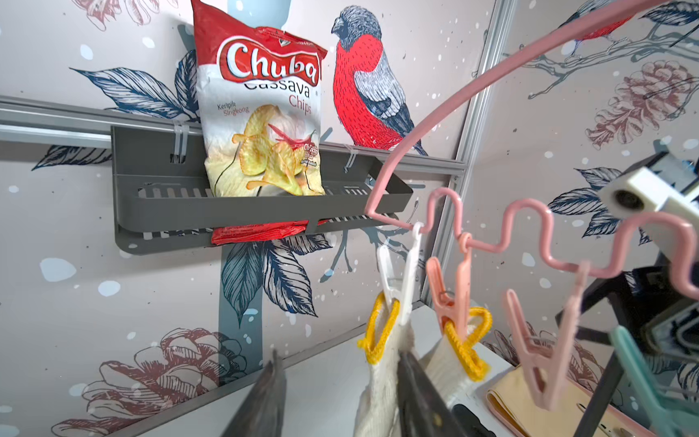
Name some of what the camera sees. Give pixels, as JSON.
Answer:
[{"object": "pink clothespin", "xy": [463, 294]}, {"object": "white clothespin", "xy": [408, 282]}]

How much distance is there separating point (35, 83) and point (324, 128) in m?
0.383

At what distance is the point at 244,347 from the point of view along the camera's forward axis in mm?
545

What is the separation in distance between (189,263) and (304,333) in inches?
12.41

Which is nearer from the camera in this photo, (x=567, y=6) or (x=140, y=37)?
(x=140, y=37)

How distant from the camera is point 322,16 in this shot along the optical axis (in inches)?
17.69

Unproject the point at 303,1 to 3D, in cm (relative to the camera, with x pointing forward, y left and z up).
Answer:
(42.2, 7.4, 32.5)

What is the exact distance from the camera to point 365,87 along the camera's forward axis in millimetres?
553

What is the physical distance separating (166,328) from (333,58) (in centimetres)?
51.8

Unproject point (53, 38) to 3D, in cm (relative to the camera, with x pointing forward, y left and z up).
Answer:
(26.8, 31.1, 17.7)

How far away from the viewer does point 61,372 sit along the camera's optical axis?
36.2cm

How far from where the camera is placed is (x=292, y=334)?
2.041ft

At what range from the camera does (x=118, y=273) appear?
1.236 feet

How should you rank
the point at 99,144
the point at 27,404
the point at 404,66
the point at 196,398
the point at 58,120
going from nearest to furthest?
1. the point at 58,120
2. the point at 99,144
3. the point at 27,404
4. the point at 196,398
5. the point at 404,66

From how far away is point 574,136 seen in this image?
63.6 centimetres

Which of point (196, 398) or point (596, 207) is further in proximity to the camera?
point (596, 207)

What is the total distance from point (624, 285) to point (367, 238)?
511mm

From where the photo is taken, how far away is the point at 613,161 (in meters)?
0.593
